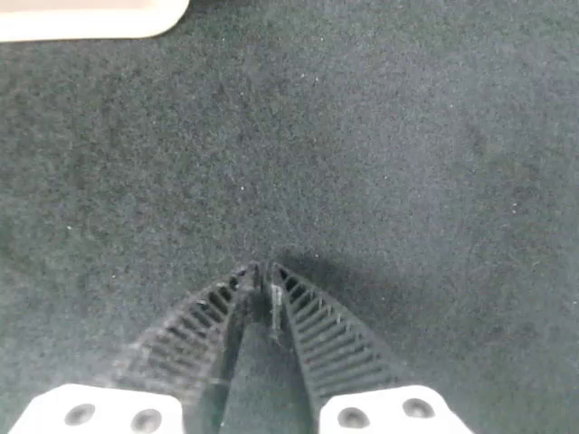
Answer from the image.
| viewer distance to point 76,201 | 0.13 m |
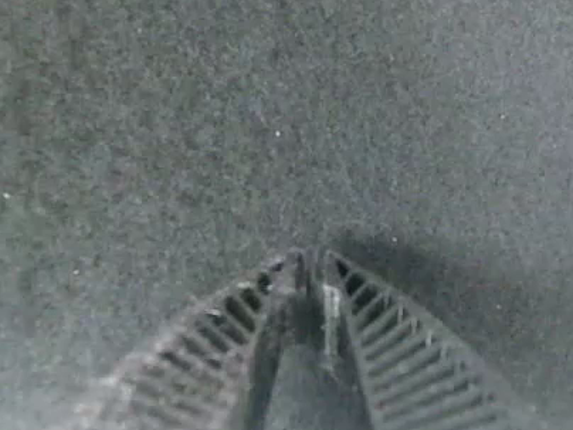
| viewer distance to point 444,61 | 0.13 m |
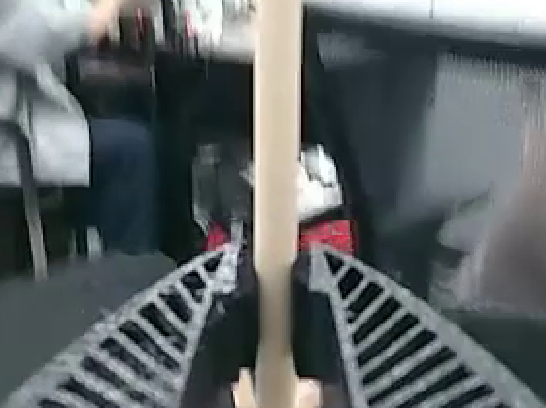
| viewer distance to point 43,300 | 0.73 m |
